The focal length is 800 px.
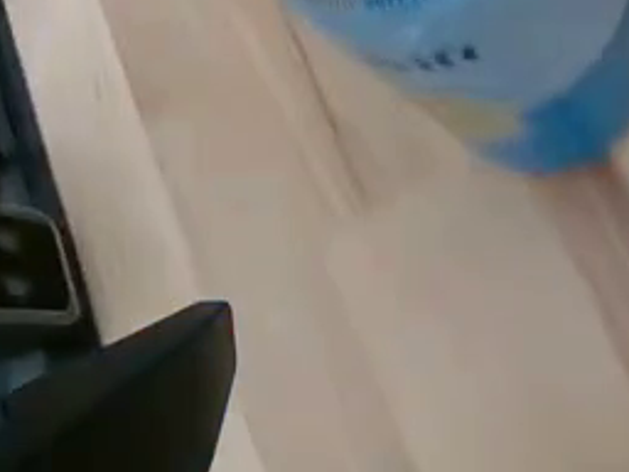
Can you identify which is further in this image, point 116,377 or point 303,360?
point 303,360

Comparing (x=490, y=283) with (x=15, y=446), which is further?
(x=490, y=283)

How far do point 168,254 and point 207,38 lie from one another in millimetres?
81

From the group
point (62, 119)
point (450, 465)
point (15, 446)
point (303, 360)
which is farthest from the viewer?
point (62, 119)

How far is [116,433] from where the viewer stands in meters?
0.081

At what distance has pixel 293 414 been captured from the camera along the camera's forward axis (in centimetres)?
25.7

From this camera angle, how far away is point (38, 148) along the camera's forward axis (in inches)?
13.17

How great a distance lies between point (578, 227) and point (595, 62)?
0.065m

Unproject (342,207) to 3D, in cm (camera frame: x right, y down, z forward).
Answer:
(1.0, -0.9, 26.0)

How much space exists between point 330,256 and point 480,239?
51 millimetres

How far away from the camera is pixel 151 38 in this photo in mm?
315

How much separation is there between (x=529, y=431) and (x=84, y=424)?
0.168 metres

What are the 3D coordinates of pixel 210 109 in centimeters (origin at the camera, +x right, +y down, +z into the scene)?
(-3.6, -4.6, 29.4)

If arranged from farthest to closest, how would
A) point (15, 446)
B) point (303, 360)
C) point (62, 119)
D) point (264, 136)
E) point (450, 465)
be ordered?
point (62, 119), point (264, 136), point (303, 360), point (450, 465), point (15, 446)

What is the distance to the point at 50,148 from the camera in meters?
0.332

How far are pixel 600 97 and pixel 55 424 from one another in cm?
14.9

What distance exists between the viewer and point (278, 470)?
0.257 meters

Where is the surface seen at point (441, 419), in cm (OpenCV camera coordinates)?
(3.7, 5.3, 23.2)

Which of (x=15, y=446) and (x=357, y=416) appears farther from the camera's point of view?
(x=357, y=416)

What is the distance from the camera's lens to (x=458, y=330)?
0.234m

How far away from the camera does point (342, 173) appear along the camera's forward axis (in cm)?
26.2

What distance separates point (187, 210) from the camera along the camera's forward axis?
11.48 inches
